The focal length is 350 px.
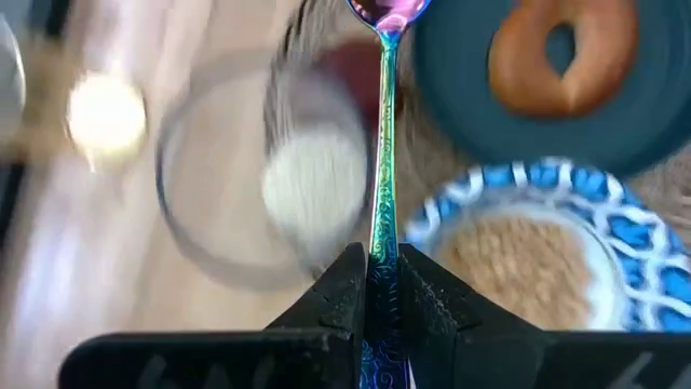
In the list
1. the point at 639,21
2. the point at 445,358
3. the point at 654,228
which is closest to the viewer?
the point at 445,358

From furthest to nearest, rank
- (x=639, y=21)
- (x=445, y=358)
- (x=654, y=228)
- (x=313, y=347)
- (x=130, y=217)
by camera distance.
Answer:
(x=130, y=217)
(x=639, y=21)
(x=654, y=228)
(x=445, y=358)
(x=313, y=347)

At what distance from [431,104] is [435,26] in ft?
0.201

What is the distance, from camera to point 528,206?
240 mm

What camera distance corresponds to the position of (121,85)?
0.305 m

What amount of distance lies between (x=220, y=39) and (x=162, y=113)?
8.1 cm

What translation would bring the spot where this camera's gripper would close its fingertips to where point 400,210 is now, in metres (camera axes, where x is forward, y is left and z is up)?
(0.161, -0.030, 0.010)

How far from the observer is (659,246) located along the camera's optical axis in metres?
0.208

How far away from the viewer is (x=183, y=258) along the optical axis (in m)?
0.298

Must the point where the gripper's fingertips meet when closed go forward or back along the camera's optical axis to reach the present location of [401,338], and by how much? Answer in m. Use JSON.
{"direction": "back", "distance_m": 0.020}

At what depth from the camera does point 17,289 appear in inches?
12.48

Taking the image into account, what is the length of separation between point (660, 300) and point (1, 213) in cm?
51.2

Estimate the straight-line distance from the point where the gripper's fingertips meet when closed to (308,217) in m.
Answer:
0.102

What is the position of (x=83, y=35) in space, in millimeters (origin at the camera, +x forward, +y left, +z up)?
(310, 238, 146)

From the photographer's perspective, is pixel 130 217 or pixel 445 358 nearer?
pixel 445 358

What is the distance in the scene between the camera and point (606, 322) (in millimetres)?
240

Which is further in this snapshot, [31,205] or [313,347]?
[31,205]

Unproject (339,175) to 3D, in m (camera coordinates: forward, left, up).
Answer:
(0.202, 0.005, 0.013)

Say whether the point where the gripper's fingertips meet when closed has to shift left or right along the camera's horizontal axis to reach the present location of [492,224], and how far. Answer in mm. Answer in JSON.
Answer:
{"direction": "right", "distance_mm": 91}

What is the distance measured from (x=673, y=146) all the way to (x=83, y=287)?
0.469 metres

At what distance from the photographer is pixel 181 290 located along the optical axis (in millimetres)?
298

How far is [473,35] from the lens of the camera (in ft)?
0.843

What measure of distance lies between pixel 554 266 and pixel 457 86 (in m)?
0.146

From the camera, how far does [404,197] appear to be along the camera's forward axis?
270 millimetres

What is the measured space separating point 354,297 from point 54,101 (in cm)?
37.8

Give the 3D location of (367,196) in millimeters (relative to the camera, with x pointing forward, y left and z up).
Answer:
(206, -11, 1)

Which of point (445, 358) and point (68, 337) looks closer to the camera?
point (445, 358)
